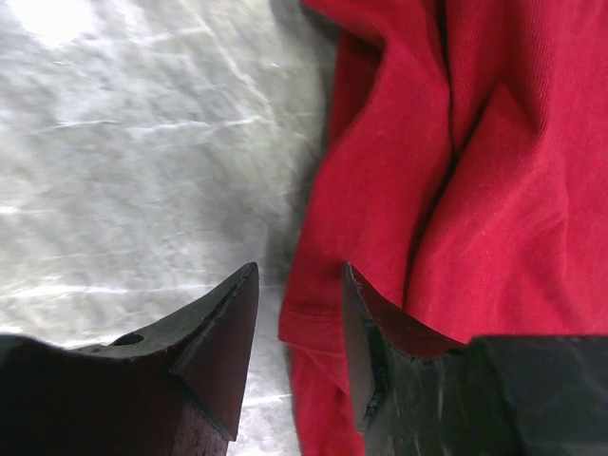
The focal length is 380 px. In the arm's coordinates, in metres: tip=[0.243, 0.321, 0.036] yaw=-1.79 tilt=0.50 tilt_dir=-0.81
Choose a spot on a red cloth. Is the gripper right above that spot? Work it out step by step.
Red cloth: at (461, 187)
Where the gripper would land: (294, 264)
Gap right in the image ≈ 0.071 m
Gap up in the image ≈ 0.027 m
Image right, in the arm's axes = (cos(yaw), sin(yaw)) = (cos(-1.79), sin(-1.79)) = (-0.217, -0.976)
Image up, in the arm's axes = (-sin(yaw), cos(yaw)) = (0.976, -0.217)
Move = gap right × image right + gap up × image up = 0.071 × (-0.217, -0.976) + 0.027 × (0.976, -0.217) = (0.011, -0.075) m
New position = tip + move = (0.243, 0.321) + (0.011, -0.075) = (0.254, 0.246) m
Length of the move = √(0.011² + (-0.075)²) = 0.076 m
Lined up (within 0.02 m)? 0.076 ≥ 0.02, so no
